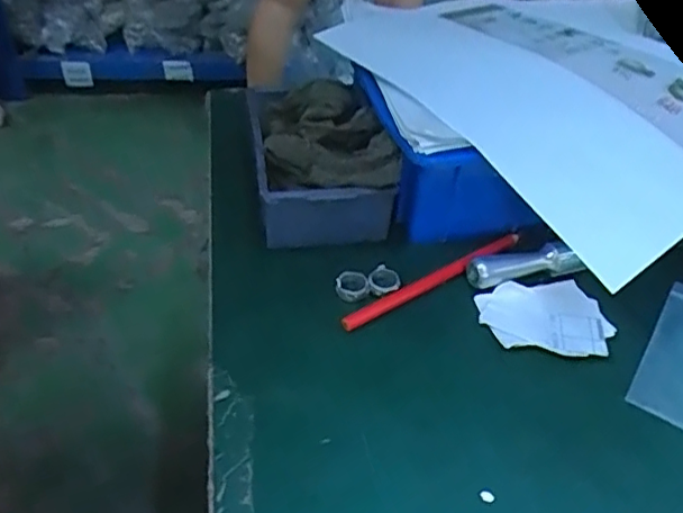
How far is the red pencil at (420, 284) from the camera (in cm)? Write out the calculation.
Edges: (342, 327), (518, 235)
Actual size across the line of sight ≈ 13.6 cm
Apparent size = √((518 − 342)² + (327 − 235)²) = 199 px
Focal length ≈ 660 px
Distance from the camera = focal length × actual size / apparent size = 660 × 13.6 / 199 = 45.1 cm
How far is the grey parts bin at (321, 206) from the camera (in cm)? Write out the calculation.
Edges: (279, 91), (279, 248)
Actual size across the line of sight ≈ 11.8 cm
Apparent size = 248 − 91 = 157 px
Distance from the camera = focal length × actual size / apparent size = 660 × 11.8 / 157 = 49.6 cm
